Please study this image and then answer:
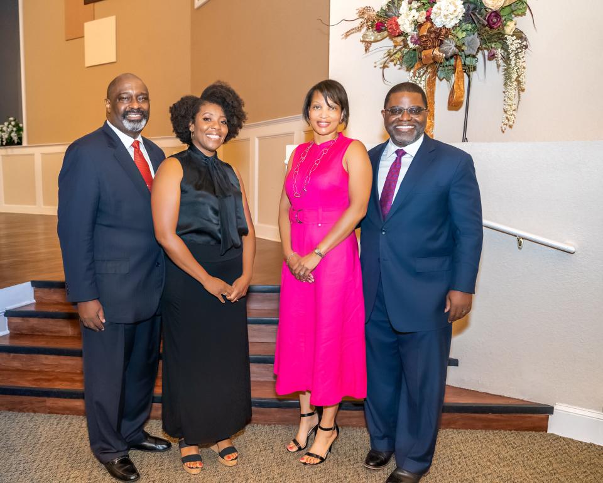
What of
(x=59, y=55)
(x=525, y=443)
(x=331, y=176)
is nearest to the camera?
(x=331, y=176)

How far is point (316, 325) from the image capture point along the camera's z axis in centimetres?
222

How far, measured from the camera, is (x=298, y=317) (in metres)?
2.28

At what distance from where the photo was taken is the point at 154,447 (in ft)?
8.16

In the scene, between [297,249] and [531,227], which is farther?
[531,227]

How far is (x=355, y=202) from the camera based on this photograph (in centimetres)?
213

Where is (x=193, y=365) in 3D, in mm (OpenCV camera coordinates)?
(-469, 537, 2213)

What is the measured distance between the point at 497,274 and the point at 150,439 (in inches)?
78.9

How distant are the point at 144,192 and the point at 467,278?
1.39 m

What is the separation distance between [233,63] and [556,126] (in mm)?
4134

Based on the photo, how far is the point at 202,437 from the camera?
7.45ft

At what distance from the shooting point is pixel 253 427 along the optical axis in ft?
9.12

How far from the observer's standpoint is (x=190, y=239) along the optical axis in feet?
7.02

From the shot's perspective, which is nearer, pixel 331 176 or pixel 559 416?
pixel 331 176

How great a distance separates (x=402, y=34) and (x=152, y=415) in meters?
2.56

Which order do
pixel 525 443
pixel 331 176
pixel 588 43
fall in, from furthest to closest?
pixel 588 43
pixel 525 443
pixel 331 176

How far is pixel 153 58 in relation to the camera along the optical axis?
7.69 meters

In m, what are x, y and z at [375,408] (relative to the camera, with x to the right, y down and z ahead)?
(0.34, 0.78, 2.38)

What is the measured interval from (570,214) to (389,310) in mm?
1167

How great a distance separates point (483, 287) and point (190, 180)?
1716 mm

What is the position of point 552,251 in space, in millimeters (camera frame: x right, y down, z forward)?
(1303, 51, 2656)

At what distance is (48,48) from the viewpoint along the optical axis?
8984mm
